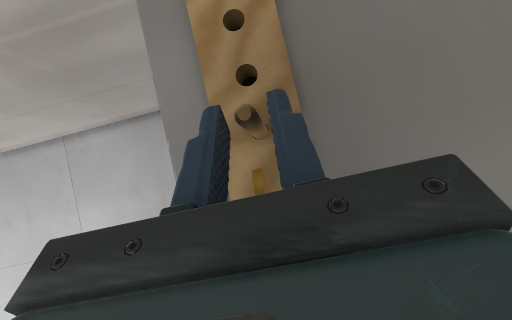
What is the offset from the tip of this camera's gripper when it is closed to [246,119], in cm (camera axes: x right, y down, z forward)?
(0.0, 0.6, -1.5)

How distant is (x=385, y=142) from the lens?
23.2 cm

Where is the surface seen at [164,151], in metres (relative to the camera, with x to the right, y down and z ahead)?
(-0.363, -0.034, 1.054)

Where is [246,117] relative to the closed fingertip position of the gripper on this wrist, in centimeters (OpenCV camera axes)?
(0.0, 0.5, -1.5)

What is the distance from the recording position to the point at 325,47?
0.783ft

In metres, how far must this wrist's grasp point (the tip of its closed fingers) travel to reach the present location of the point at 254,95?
0.07

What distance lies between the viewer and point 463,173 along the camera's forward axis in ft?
0.19

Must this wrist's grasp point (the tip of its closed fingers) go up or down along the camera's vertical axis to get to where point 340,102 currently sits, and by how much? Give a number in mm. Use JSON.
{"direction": "up", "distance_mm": 25}

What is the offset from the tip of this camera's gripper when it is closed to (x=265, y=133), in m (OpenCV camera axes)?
(0.012, 0.006, 0.051)

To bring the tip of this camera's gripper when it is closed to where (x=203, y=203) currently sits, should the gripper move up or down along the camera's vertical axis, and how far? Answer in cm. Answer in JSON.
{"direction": "down", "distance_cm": 4.1}

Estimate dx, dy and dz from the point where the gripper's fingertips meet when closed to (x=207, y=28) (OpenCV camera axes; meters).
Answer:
(-0.035, -0.080, 0.065)

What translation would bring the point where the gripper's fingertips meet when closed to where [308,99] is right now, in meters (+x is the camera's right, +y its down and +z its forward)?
(0.052, -0.028, 0.090)

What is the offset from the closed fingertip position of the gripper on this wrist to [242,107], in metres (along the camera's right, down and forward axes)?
(-0.002, 0.000, -0.015)

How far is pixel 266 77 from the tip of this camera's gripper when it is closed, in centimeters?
7.2

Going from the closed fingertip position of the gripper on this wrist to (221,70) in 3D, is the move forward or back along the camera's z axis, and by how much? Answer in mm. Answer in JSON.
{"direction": "forward", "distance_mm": 64}

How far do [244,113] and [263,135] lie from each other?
0.216ft

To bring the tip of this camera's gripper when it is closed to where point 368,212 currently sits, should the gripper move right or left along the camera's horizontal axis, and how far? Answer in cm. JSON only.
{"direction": "right", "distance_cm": 2.9}

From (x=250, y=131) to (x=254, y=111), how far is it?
25 mm

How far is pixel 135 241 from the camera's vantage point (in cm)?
6.7
